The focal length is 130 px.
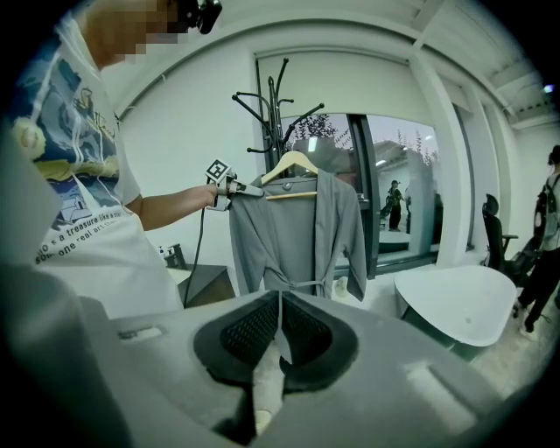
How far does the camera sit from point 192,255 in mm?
792

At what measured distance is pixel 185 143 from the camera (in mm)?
714

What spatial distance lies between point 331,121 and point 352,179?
0.469 m

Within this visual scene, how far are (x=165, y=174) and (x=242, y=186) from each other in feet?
2.803

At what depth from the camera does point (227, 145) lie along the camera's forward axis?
69.2 centimetres

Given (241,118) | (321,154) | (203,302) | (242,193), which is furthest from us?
(321,154)

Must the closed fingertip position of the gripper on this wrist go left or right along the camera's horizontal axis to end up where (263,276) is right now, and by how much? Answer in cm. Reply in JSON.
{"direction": "left", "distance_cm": 5.8}

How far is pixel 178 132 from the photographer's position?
71.2 cm

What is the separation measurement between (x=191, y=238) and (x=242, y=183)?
2.190ft

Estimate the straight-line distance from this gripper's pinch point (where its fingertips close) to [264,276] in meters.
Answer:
0.395

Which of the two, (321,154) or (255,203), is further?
(321,154)

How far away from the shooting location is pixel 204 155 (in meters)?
0.711

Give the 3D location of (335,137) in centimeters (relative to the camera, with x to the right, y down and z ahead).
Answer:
(39.6, -62.0, 82.9)

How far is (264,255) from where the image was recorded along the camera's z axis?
1.445 ft

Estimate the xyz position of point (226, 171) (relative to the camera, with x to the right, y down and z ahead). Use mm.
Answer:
(-160, -149, 353)

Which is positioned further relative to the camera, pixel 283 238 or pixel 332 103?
pixel 332 103

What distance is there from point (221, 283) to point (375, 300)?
1.004 metres

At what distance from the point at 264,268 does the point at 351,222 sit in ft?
1.146

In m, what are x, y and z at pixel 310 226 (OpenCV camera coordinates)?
(0.103, 0.013, 0.462)

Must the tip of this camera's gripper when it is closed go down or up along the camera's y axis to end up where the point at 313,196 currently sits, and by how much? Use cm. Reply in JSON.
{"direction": "up", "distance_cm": 14.4}

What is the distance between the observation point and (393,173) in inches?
32.03

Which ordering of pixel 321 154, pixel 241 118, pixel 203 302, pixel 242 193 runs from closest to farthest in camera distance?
pixel 242 193 → pixel 203 302 → pixel 241 118 → pixel 321 154

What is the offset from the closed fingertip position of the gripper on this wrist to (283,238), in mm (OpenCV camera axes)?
(16, 4, 359)

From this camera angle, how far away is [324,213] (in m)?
0.429

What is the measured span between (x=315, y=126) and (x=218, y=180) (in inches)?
34.12

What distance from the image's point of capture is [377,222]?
0.828m
